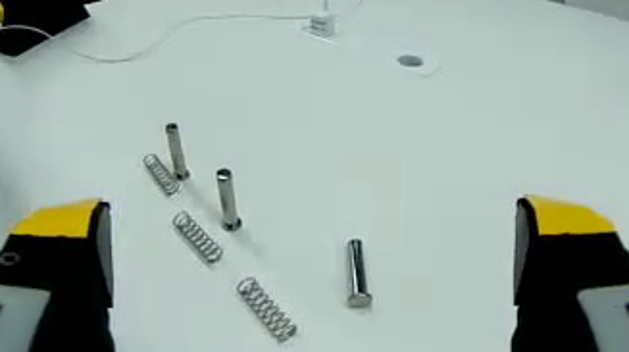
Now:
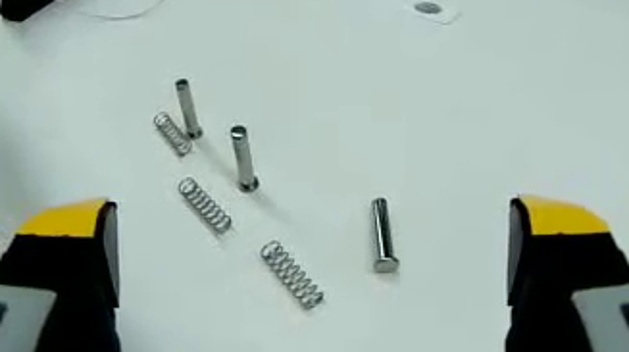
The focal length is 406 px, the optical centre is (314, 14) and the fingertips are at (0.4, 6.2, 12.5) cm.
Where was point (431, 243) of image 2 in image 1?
[405, 279]
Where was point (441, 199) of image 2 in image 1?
[416, 238]
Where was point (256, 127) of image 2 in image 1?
[241, 171]
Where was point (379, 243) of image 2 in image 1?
[354, 280]
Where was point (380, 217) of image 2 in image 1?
[355, 257]
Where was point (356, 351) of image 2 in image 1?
out of view
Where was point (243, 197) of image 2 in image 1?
[225, 235]
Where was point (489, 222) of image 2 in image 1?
[466, 256]
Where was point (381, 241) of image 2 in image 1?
[356, 278]
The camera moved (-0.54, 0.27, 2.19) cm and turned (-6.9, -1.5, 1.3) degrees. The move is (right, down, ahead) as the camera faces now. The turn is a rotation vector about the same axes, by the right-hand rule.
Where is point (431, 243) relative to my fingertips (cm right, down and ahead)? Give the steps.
Match in image 1: (405, 279)
Lens distortion: too large to triangulate
Depth ≈ 24.0 cm
Right of the camera ≈ 8.1 cm
Down from the camera ≈ 15.8 cm
From the fingertips = (right, down, depth) - fingertips = (8.1, 15.8, 24.0) - (0.4, 6.2, 12.5) = (7.7, 9.6, 11.5) cm
Between the fingers? no
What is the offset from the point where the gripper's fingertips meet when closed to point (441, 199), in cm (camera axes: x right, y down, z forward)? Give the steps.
Match in image 1: (416, 238)
Lens distortion: too large to triangulate
Depth ≈ 27.6 cm
Right of the camera ≈ 9.6 cm
Down from the camera ≈ 14.1 cm
From the fingertips = (right, down, depth) - fingertips = (9.6, 14.1, 27.6) - (0.4, 6.2, 12.5) = (9.2, 7.9, 15.1) cm
Between the fingers? no
